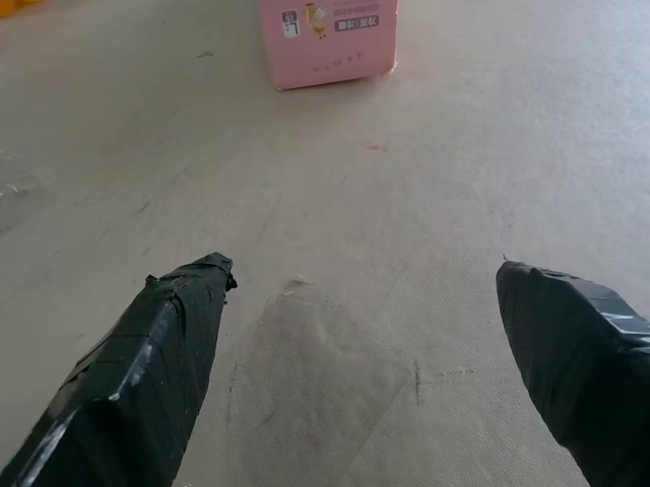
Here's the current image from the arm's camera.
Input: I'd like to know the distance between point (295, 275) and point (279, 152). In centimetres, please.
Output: About 6.3 cm.
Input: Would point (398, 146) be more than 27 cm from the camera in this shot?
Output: No.
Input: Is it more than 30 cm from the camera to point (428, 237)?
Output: No.
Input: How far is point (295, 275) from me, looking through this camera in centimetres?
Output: About 14.2 cm.
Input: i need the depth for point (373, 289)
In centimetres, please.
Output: About 13.6 cm.
